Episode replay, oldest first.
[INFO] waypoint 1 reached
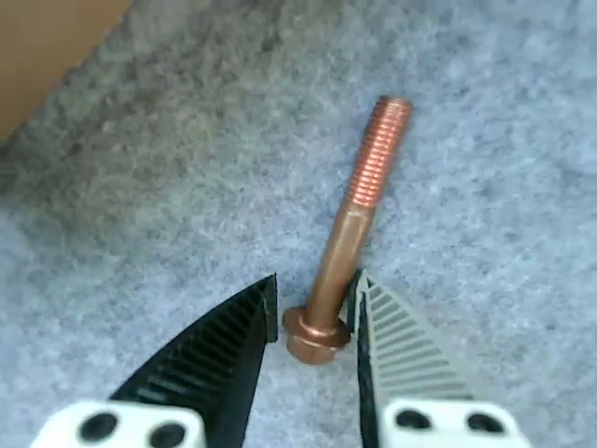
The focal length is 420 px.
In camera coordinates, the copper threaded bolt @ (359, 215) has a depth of 10.8 cm.
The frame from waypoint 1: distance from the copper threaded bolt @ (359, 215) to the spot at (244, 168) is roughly 3.2 cm
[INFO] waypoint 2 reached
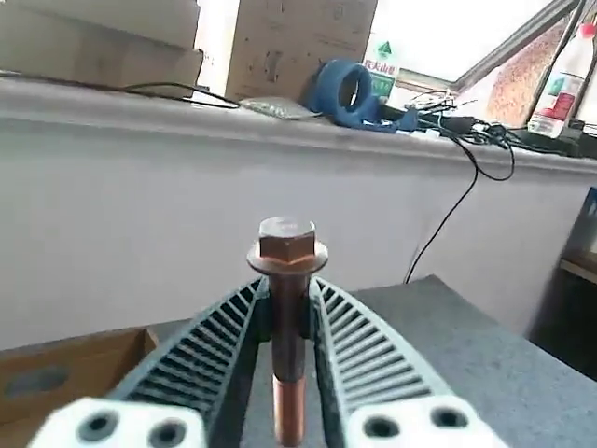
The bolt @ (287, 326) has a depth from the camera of 11.1 cm.
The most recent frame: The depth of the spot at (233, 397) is 8.4 cm.
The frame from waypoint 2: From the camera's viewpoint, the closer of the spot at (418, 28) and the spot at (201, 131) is the spot at (201, 131).
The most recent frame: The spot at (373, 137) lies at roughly 54.5 cm from the camera.
